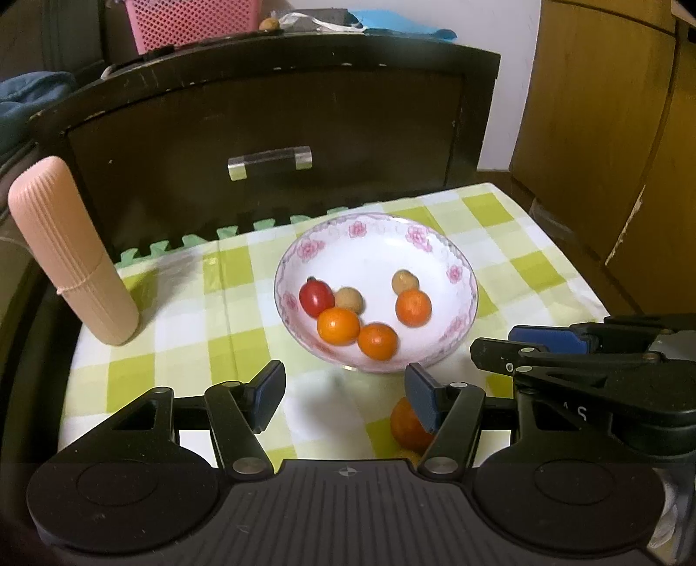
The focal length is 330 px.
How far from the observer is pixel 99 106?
21.8 centimetres

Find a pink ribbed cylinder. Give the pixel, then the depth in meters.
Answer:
(69, 257), 0.181 meters

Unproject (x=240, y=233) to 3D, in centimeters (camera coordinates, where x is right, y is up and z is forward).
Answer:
(-13.4, 7.8, 39.2)

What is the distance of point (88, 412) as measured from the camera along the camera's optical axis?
21.9cm

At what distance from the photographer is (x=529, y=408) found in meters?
0.081

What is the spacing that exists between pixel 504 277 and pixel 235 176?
0.318 metres

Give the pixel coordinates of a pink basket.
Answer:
(191,21)

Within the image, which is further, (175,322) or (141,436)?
(175,322)

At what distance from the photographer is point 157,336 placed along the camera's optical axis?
28.2 cm

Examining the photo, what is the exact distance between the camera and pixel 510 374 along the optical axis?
15.3cm

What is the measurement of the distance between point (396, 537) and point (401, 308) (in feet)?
0.795

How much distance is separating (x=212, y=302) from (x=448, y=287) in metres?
0.236

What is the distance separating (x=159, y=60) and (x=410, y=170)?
12.77 inches

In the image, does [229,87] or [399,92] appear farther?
[399,92]

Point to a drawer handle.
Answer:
[269,161]

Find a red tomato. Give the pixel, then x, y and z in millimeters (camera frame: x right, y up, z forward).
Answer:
[315, 298], at (-27, -3, 277)

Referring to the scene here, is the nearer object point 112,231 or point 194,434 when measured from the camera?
point 194,434

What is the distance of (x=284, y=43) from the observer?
23.9 cm

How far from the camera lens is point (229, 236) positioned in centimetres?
37.2

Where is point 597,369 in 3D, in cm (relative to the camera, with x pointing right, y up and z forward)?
(9.5, -2.8, 9.4)

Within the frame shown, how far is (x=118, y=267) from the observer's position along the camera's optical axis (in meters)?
0.336
